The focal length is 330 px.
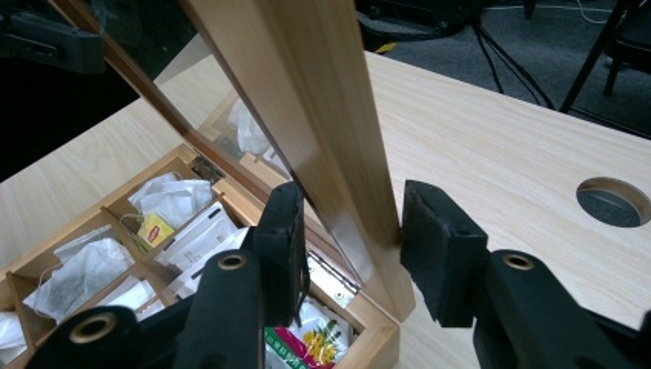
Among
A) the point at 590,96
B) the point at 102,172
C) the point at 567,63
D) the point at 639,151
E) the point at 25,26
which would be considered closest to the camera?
the point at 25,26

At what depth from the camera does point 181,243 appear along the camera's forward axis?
228 mm

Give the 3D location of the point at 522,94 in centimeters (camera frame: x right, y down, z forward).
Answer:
(75.1, -33.9, 125.6)

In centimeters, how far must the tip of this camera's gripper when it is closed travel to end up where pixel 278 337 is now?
11.6

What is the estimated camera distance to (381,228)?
0.089 meters

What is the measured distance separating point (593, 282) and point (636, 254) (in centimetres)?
4.1

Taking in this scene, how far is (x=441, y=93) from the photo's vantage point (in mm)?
388

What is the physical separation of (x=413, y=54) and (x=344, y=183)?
164.9 cm

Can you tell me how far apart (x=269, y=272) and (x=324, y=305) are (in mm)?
138

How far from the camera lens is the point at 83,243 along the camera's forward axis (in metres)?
0.240

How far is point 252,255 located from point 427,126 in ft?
1.052

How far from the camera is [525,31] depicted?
4.918ft

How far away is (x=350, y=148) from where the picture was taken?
0.064 meters

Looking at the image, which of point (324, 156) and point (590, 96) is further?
point (590, 96)

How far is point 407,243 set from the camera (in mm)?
98

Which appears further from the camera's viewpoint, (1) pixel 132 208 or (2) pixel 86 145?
(2) pixel 86 145

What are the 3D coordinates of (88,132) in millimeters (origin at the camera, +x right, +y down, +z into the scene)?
(-328, -71, 459)

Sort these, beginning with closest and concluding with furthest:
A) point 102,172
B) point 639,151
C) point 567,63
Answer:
point 639,151
point 102,172
point 567,63

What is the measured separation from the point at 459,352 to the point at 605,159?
222 millimetres

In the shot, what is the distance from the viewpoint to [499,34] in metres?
1.518

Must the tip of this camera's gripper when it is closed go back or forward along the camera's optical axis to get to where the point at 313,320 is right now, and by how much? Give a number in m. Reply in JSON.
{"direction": "forward", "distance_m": 0.078}

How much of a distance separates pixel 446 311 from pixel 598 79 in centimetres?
155.7

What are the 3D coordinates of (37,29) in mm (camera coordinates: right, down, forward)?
(-152, -82, 176)

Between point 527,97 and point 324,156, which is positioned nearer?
point 324,156

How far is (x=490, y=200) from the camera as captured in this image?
0.944ft

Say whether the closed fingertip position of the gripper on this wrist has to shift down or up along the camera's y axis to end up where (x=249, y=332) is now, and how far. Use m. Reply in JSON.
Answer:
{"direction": "down", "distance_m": 0.016}

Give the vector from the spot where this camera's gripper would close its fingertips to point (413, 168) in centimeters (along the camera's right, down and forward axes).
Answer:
(7.8, -2.2, 21.2)
